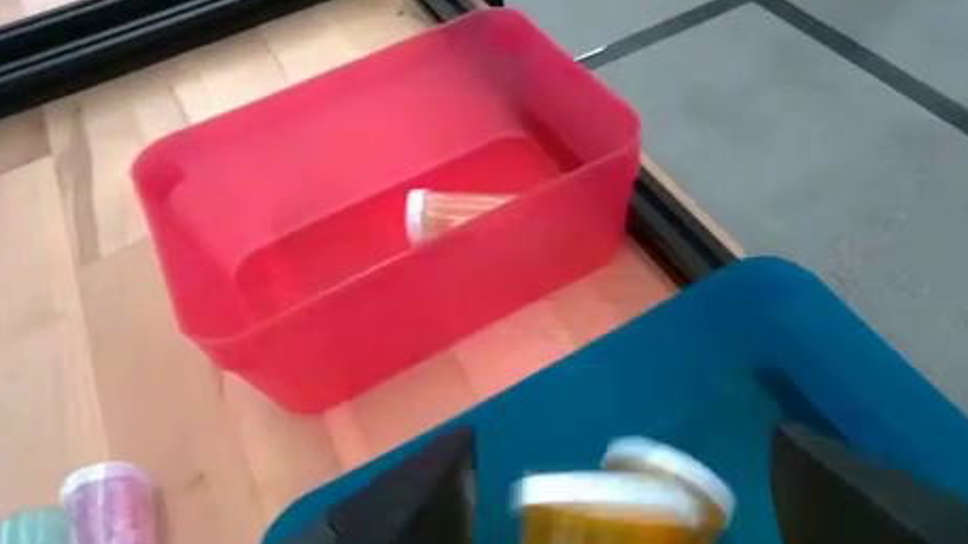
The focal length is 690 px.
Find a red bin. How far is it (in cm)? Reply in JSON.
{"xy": [385, 196], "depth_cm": 35.6}
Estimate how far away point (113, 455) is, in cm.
27.9
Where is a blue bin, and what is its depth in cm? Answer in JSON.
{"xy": [892, 438], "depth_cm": 21.3}
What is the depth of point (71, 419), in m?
0.291
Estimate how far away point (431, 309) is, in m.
0.268
